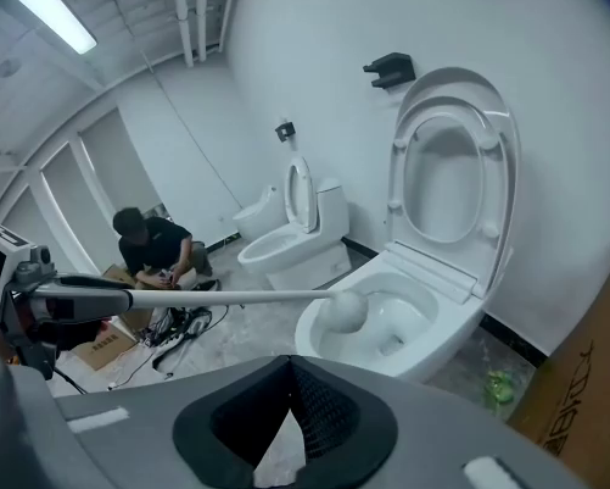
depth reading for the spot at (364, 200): 115.5 cm
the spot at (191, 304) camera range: 18.9 cm
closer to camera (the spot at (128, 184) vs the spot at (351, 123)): the spot at (351, 123)
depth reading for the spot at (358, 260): 138.4 cm
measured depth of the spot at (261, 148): 236.7 cm
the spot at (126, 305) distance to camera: 13.3 cm
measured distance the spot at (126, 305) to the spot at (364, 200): 121.8 cm
